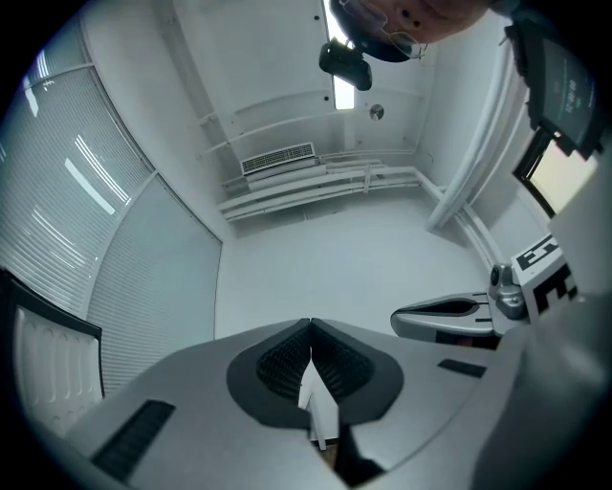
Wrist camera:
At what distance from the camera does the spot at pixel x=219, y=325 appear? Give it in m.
1.19
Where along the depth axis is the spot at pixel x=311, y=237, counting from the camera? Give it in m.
1.88
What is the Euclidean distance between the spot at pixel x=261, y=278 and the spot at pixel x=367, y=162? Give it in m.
2.05
